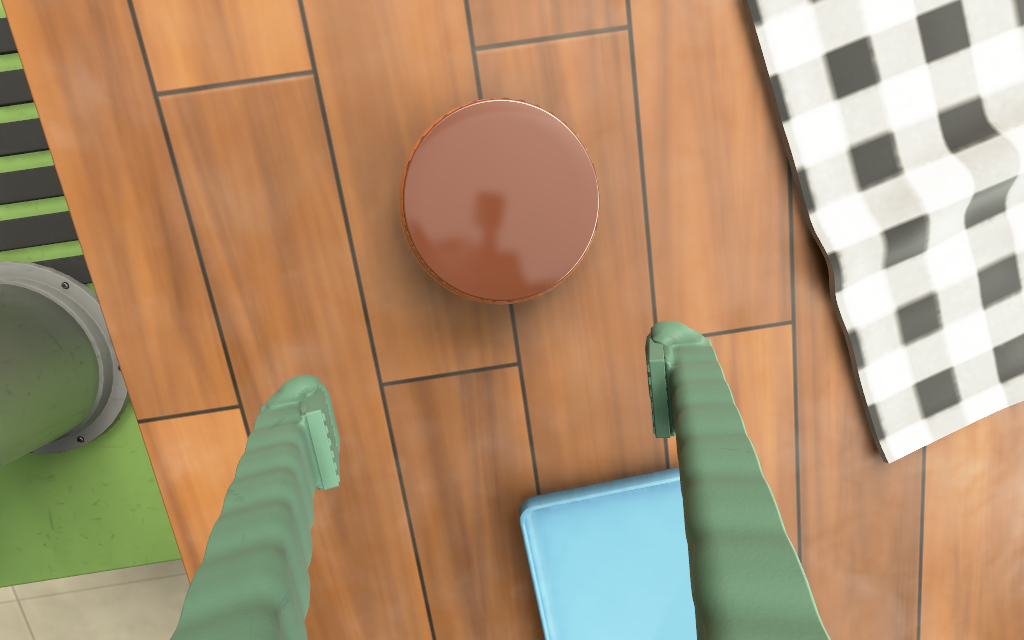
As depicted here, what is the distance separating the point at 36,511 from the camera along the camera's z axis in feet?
1.77

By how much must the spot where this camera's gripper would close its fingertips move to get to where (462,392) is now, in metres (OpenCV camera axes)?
(-0.019, 0.010, 0.058)

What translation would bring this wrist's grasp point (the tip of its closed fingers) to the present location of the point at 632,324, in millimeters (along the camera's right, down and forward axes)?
(78, -29, 54)

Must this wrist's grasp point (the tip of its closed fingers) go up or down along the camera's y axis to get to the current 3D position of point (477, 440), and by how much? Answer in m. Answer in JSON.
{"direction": "down", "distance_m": 0.039}

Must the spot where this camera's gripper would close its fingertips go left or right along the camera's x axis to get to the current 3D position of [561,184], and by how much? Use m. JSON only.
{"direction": "right", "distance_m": 0.030}

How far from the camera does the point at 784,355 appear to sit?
0.964ft

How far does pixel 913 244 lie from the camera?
27.4 cm

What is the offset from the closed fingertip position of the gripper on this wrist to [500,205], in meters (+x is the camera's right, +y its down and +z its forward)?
(0.005, -0.079, -0.025)

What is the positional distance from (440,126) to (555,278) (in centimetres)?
7.7

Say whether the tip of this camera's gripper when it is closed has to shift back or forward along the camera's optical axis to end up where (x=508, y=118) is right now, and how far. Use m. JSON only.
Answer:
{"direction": "back", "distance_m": 0.032}

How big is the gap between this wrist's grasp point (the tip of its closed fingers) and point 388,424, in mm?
91

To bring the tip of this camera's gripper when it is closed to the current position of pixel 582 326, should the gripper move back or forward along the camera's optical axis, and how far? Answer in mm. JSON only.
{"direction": "forward", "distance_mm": 53}

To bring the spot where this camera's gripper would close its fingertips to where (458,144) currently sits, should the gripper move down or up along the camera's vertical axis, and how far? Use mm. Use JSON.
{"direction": "up", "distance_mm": 102}

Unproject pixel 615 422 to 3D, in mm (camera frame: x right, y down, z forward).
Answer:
(61, 61, 298)

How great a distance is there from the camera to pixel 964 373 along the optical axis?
297 millimetres

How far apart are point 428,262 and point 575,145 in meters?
0.08

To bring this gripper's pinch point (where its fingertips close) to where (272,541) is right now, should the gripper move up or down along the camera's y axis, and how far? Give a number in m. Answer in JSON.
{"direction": "down", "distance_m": 0.019}

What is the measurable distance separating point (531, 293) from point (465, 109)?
7.8 centimetres

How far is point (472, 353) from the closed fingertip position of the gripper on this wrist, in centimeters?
5.7

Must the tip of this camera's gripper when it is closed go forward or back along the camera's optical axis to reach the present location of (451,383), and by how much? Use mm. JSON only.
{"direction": "forward", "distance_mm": 57}
